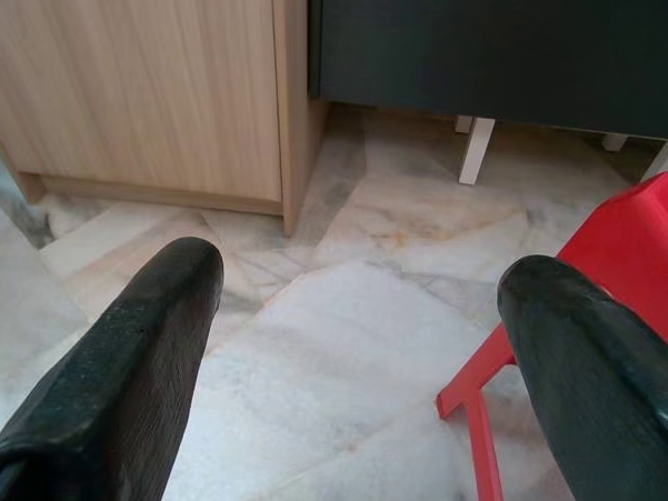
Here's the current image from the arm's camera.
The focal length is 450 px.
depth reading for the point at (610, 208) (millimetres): 353
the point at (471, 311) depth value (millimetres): 795
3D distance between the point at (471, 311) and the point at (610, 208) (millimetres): 464
